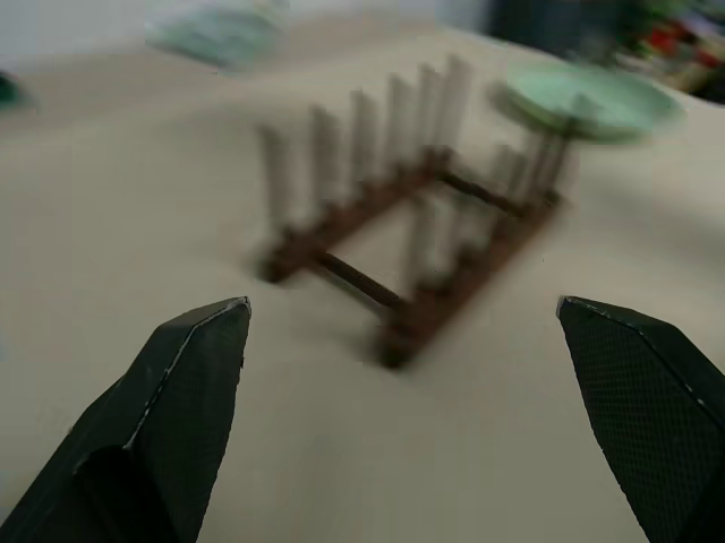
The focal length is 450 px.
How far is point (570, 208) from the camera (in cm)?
36.9
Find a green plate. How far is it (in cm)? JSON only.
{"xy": [549, 102], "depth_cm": 52.2}
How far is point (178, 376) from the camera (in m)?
0.067
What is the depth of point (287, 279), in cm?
28.2
